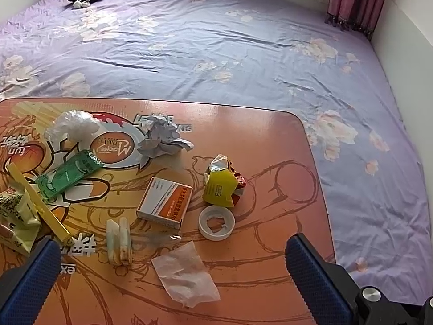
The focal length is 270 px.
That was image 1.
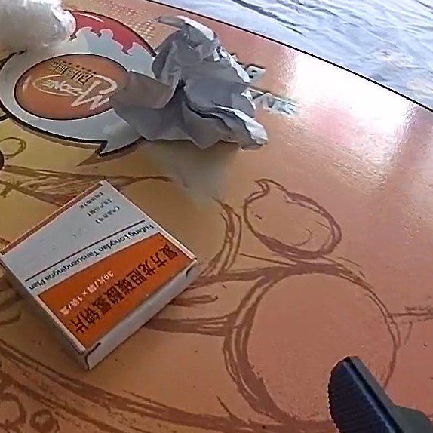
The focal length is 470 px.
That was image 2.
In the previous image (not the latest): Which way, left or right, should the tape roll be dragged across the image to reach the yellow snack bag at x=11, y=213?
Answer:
left
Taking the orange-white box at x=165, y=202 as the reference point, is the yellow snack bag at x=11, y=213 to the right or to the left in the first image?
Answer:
left
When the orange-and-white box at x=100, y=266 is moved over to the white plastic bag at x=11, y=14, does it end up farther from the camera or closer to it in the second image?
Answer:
farther
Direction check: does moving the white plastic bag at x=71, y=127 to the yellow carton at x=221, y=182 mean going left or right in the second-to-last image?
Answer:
right
